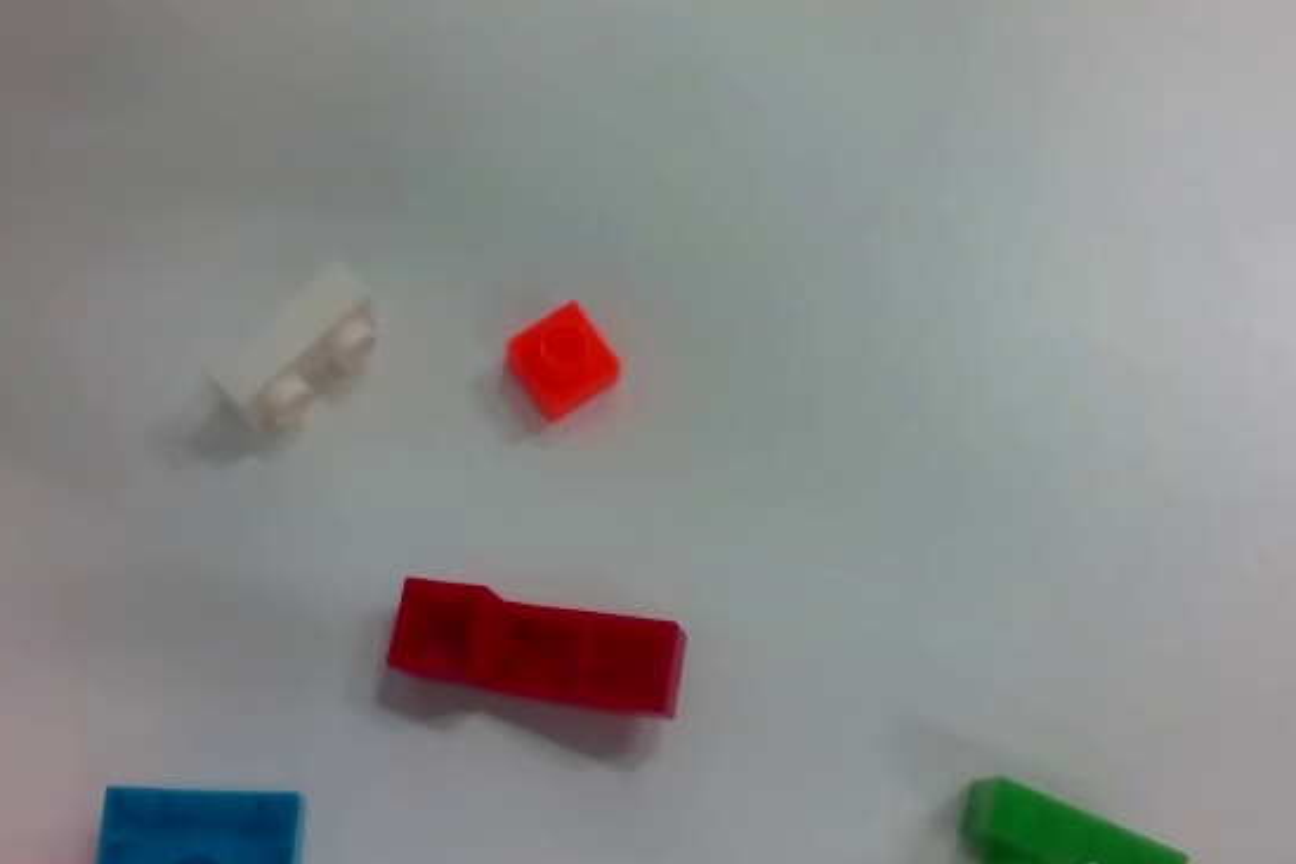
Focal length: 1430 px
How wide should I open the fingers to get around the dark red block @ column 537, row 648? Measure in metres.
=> 0.016 metres.
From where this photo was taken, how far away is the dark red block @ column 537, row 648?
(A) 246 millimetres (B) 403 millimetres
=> (A)
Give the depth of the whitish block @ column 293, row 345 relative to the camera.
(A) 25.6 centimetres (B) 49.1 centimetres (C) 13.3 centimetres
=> (A)
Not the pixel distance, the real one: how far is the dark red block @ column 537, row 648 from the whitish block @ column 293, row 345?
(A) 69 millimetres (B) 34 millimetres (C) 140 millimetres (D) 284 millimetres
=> (A)
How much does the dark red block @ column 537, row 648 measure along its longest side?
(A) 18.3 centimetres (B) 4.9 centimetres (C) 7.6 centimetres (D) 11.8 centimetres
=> (B)
